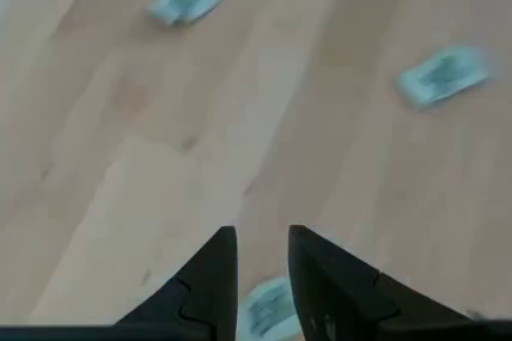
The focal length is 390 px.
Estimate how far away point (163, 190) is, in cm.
25.8
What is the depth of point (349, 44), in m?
0.282
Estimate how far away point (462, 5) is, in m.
0.288
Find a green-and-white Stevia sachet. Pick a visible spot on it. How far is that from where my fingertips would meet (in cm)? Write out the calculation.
Where the fingertips would meet: pixel (259, 238), depth ≈ 11.0 cm
Green-and-white Stevia sachet: pixel (455, 69), depth ≈ 27.1 cm
Forward = object depth - fingertip depth = 27.1 - 11.0 = 16.1 cm
Right of the fingertips ≈ 15.3 cm
Down from the fingertips ≈ -9.0 cm
Distance = √(forward² + right² + down²) = √(16.1² + 15.3² + (-9.0)²) = 24.0 cm
